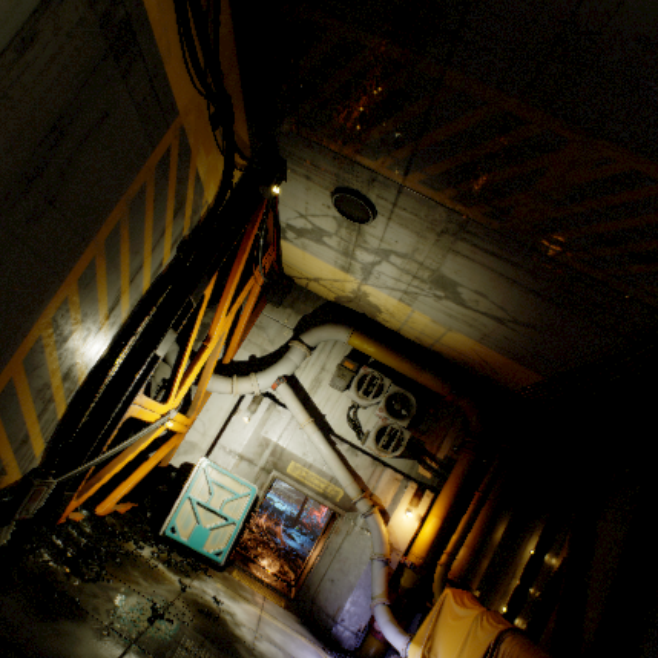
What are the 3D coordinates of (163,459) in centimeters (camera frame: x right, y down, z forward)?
(-414, 326, 1161)

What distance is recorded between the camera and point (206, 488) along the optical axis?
10.8 meters

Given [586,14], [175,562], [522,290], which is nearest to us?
[586,14]

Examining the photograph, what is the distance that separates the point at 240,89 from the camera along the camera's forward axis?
20.4ft

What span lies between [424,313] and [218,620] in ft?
24.0

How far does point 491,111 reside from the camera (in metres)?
5.72

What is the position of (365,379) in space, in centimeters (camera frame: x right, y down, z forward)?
(88, 130, 1229)

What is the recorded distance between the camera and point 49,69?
11.3 feet

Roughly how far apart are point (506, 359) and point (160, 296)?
7596 millimetres

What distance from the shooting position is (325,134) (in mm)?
7380

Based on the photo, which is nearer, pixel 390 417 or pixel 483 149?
pixel 483 149

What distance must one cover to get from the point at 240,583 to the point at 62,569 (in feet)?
17.5

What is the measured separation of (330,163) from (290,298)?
571cm

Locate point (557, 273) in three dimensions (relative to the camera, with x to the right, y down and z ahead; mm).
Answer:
(3247, -745, 7584)

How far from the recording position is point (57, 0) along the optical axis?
328 cm

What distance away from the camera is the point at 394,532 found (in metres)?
11.3

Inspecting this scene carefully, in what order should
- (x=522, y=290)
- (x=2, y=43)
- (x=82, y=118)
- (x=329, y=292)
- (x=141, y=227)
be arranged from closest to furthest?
(x=2, y=43) < (x=82, y=118) < (x=141, y=227) < (x=522, y=290) < (x=329, y=292)

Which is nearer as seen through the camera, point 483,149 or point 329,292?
point 483,149

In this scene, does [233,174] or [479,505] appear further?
[479,505]

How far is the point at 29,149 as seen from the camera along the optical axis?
356cm

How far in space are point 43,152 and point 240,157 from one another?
356 cm

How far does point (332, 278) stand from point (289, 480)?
5.15 m

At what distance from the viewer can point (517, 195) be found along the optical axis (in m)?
6.62
